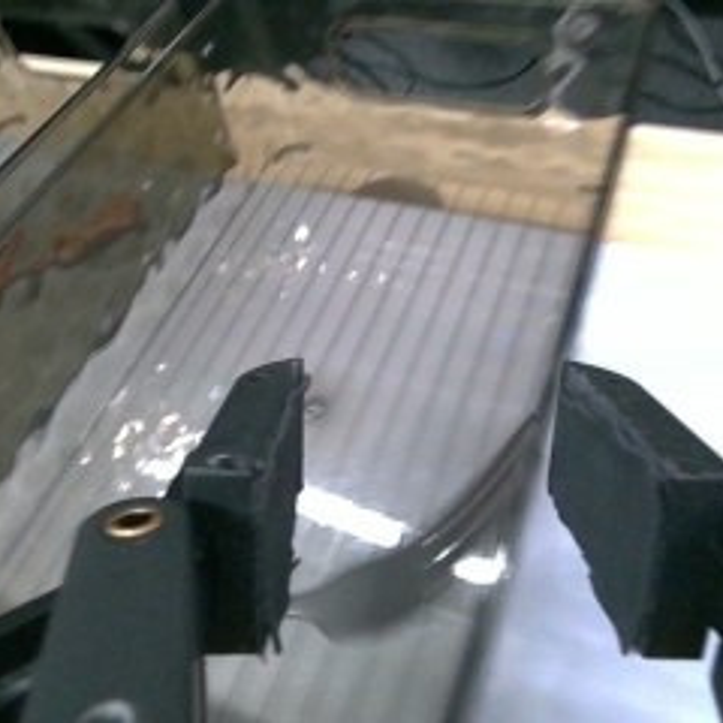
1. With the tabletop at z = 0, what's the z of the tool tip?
About 8.8 cm
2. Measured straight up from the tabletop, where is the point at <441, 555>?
About 0.0 cm
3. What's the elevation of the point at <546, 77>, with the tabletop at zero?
About 5.0 cm
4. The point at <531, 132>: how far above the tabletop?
About 2.7 cm
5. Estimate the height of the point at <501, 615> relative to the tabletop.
About 0.0 cm
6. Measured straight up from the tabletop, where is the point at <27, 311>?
About 4.3 cm
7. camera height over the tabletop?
About 18.5 cm
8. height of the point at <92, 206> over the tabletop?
About 5.1 cm
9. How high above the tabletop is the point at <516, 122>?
About 2.9 cm
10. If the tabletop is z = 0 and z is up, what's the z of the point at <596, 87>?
About 4.9 cm
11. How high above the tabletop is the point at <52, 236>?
About 5.4 cm
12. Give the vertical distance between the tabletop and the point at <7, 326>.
About 4.4 cm
